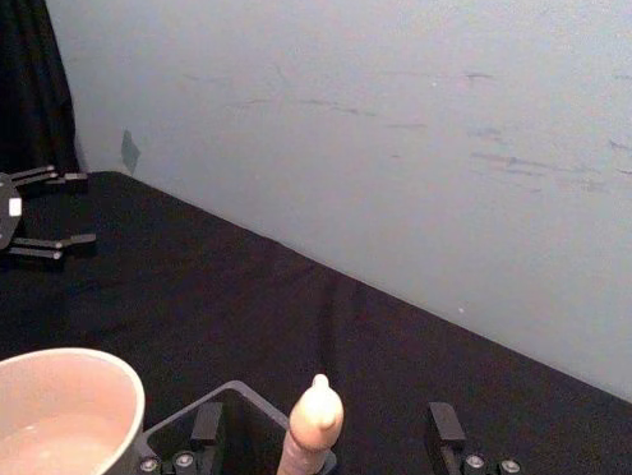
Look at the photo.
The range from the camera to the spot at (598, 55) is 0.331 m.
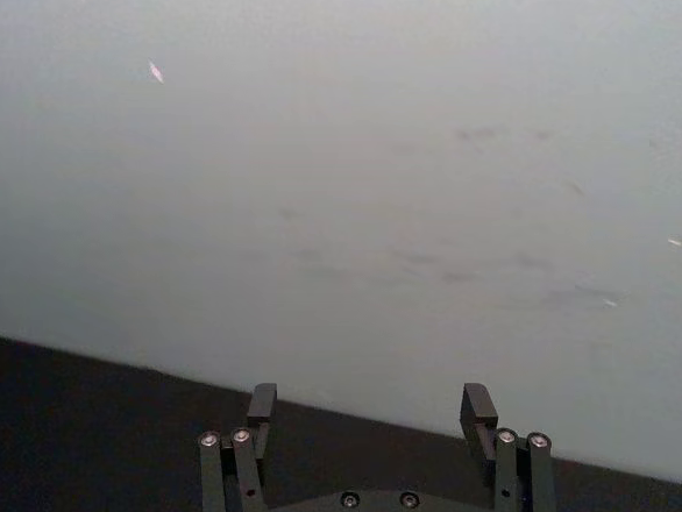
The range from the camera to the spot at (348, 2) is 0.356 m.
